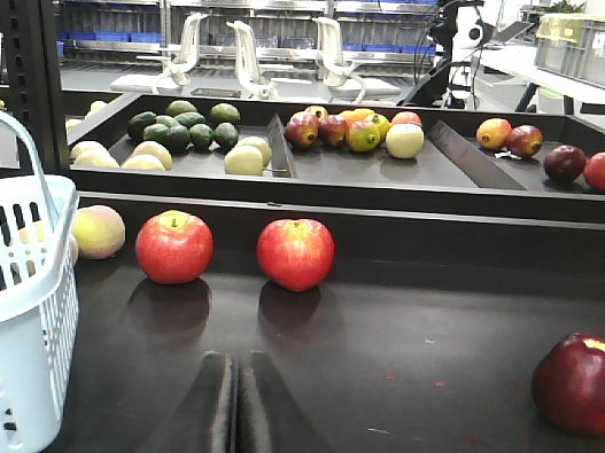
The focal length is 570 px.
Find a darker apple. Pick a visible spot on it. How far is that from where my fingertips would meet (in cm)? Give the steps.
Where the fingertips would meet: pixel (234, 395), depth ≈ 12.0 cm
Darker apple: pixel (571, 384), depth ≈ 47.7 cm
Ahead = object depth − fingertip depth = 47.7 − 12.0 = 35.7 cm
Right of the fingertips ≈ 28.1 cm
Down from the fingertips ≈ 7.9 cm
Straight-line distance = √(ahead² + right² + down²) = √(35.7² + 28.1² + 7.9²) = 46.1 cm
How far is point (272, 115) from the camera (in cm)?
155.8
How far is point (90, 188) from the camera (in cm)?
93.6
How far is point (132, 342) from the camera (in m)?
0.613
